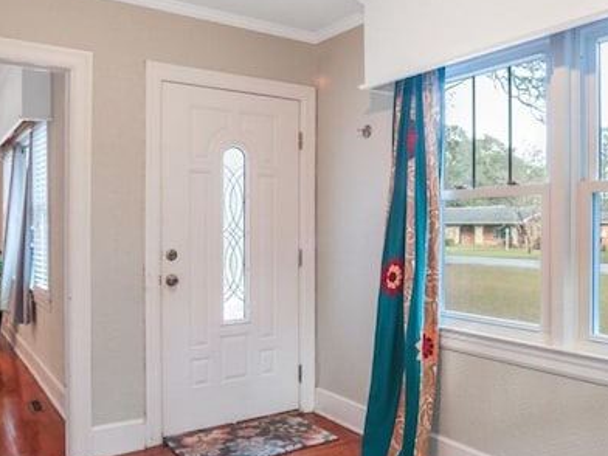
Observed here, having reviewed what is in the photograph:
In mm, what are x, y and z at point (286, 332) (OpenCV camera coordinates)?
(-112, 687, 3764)

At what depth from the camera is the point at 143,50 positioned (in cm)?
327

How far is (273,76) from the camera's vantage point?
369 centimetres

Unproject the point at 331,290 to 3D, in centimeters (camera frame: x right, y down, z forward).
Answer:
(18, 41, 371)

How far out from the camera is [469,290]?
2.85m

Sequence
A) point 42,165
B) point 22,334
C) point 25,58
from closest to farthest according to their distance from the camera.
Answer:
point 25,58
point 42,165
point 22,334

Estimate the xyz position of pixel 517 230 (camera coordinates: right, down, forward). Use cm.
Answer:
(99, 1, 259)

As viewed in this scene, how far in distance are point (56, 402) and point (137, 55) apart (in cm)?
243

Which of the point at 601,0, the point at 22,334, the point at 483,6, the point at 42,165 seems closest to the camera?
the point at 601,0

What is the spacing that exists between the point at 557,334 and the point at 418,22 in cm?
160

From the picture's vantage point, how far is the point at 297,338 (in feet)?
12.5

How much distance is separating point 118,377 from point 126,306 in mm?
393

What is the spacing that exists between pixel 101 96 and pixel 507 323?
7.87 ft

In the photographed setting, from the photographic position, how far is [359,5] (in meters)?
3.25

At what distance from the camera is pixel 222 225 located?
11.6 feet

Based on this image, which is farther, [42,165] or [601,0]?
[42,165]

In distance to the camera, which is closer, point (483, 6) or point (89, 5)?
point (483, 6)

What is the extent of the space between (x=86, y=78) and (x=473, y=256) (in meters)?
2.21

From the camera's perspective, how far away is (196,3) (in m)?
3.33

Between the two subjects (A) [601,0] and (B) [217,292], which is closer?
(A) [601,0]

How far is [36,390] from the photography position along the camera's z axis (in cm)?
450

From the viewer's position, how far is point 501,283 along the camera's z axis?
2673mm

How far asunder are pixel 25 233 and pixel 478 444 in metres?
4.15
